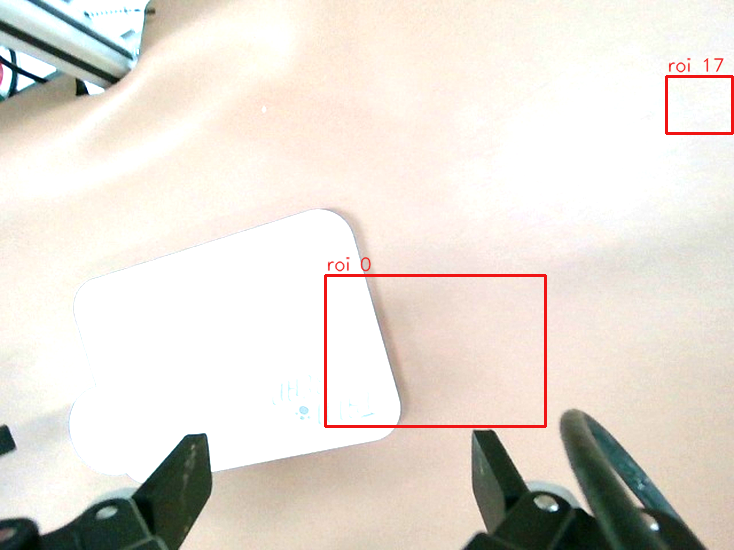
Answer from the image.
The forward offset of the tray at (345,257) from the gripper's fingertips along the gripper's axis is 25.3 cm.
